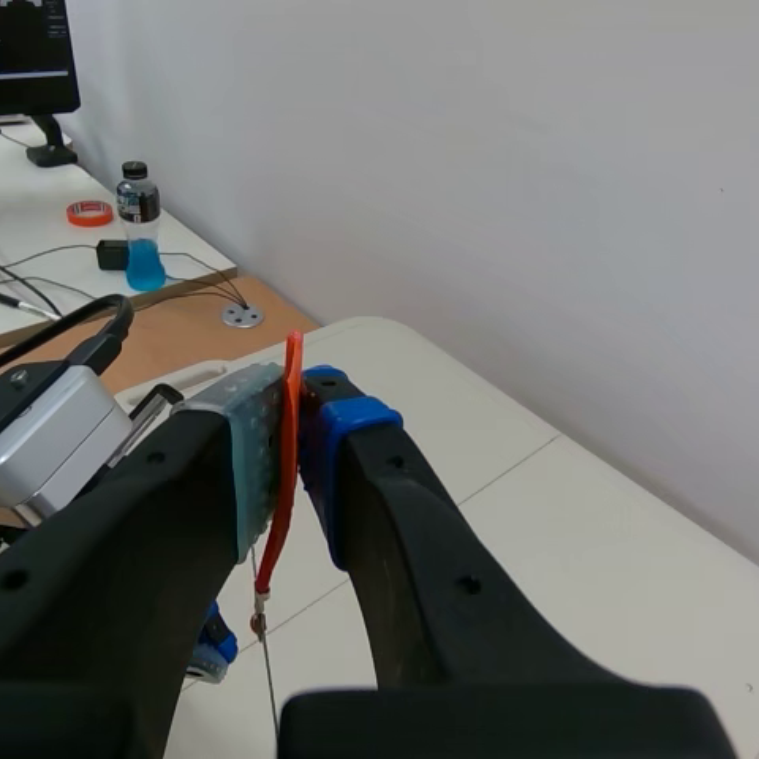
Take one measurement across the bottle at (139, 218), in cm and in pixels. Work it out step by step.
True span ≈ 22.5 cm
Edges: (134, 161), (146, 290)
Span in the image = √((146 - 134)² + (290 - 161)²) = 130 px
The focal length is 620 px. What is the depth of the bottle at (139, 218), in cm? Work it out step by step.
Distance from the camera = focal length · true span / span in the image = 620 · 22.5 / 130 = 107.3 cm
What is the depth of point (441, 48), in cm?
70.9
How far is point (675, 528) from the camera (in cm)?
53.2
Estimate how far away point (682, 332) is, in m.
0.62
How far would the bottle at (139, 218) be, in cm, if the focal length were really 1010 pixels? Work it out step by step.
Distance from the camera = focal length · true span / span in the image = 1010 · 22.5 / 130 = 174.8 cm
